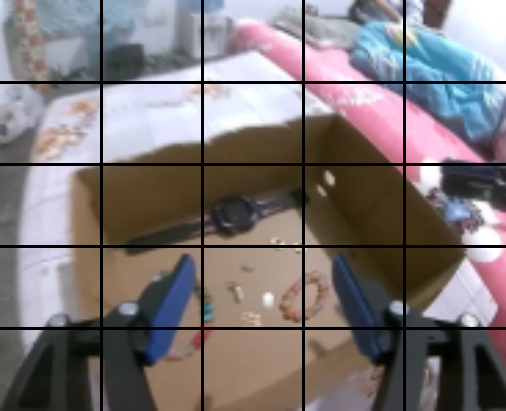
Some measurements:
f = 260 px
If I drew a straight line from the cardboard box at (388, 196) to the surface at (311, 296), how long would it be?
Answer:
~13.6 centimetres
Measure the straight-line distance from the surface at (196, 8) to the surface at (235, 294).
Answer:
~191.4 centimetres
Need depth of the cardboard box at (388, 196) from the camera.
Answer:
~24.9 centimetres
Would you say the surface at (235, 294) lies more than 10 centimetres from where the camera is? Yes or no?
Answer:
Yes
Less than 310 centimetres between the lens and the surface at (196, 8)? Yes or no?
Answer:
Yes
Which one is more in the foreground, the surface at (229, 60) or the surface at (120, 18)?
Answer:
The surface at (229, 60)
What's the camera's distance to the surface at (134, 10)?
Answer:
~130.0 centimetres
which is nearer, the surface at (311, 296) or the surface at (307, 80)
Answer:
The surface at (311, 296)
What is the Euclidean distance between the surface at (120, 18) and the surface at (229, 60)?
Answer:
~148.0 centimetres
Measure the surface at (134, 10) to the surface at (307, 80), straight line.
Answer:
~166.1 centimetres
